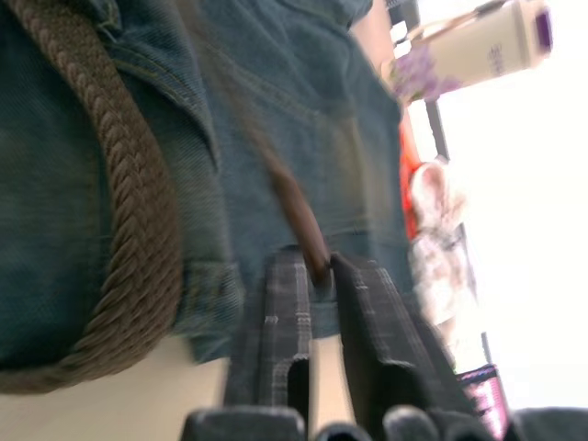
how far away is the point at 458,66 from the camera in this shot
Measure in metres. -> ~0.429 metres
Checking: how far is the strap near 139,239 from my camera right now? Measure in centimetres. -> ~10.7 centimetres
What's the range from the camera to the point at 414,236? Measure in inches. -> ~17.9 inches
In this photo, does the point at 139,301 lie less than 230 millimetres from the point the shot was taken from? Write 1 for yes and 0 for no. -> 1
